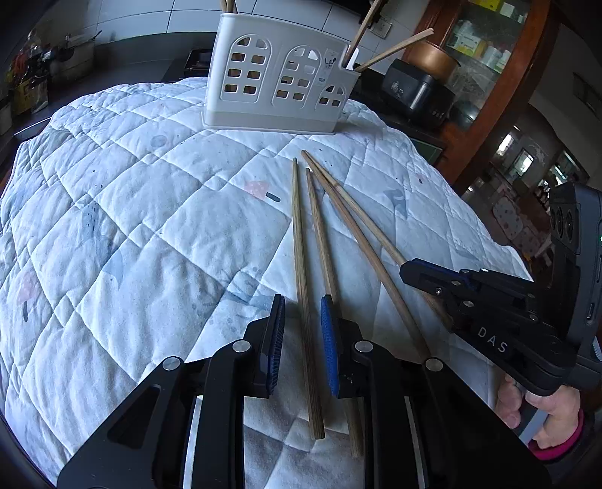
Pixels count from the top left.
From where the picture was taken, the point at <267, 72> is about 204 mm away.
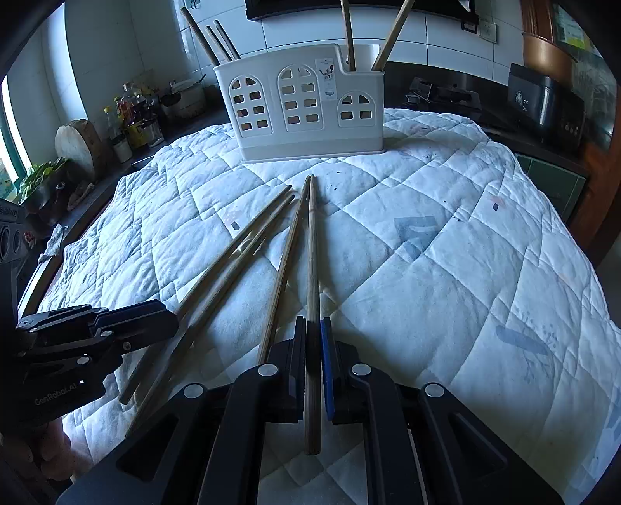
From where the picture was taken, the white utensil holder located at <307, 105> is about 227 mm away.
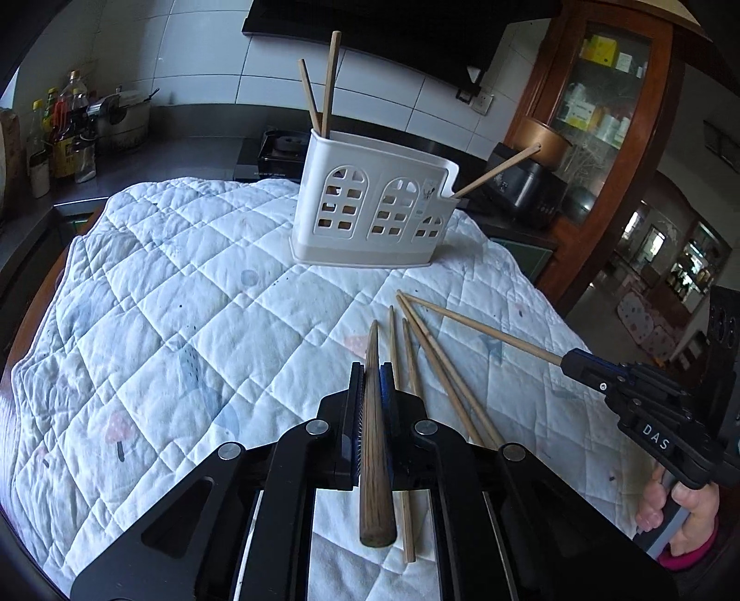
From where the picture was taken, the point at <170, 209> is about 327 mm away.
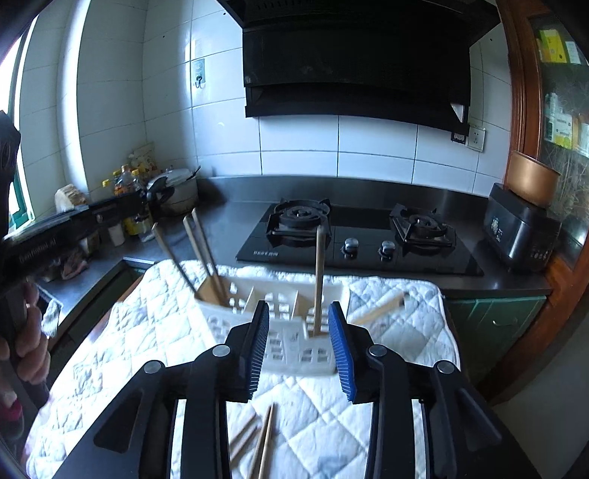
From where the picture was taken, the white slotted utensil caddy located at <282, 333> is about 258 mm away.
